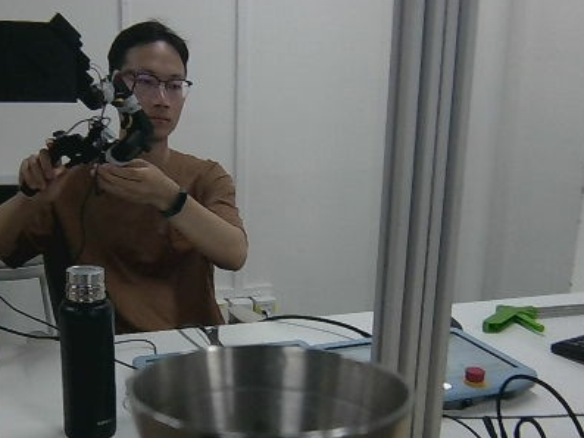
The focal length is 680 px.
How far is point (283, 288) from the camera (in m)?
2.65
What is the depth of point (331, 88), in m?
2.52
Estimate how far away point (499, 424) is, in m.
0.94
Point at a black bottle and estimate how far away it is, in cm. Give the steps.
Pixel: (87, 312)
Edge pixels: (61, 354), (114, 352)
Apparent span = √((114 − 61)² + (354 − 352)²) = 53 px
Real span ≈ 6.6 cm
Distance from the camera = focal length × real span ÷ apparent span = 680 × 6.6 ÷ 53 = 84.7 cm
